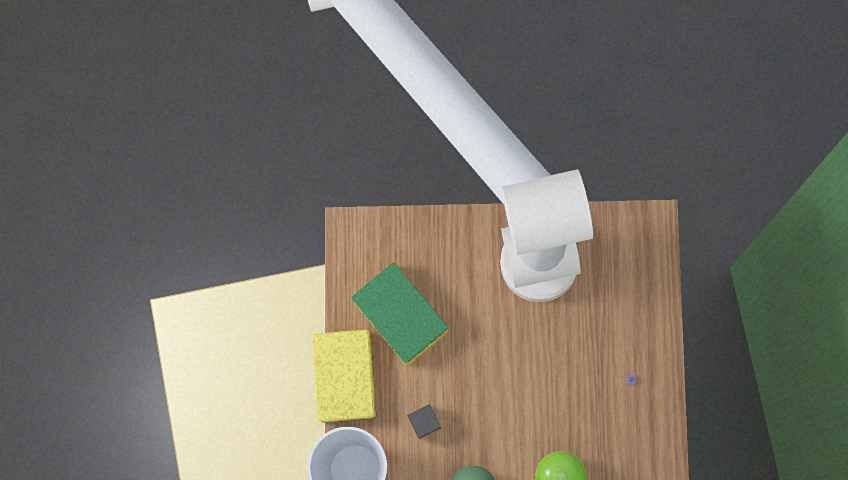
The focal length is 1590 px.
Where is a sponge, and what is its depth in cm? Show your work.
Pixel: (400, 314)
Edges: (372, 280), (428, 347)
Span in the image = sqrt((428 - 372)^2 + (347 - 280)^2) = 87 px
Actual span ≈ 10.6 cm
Distance from the camera = focal length * actual span / span in the image = 1590 * 10.6 / 87 = 193.7 cm
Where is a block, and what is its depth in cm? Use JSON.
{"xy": [424, 421], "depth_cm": 187.5}
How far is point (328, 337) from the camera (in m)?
1.898
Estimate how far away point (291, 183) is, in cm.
287.0
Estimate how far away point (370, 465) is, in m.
1.895
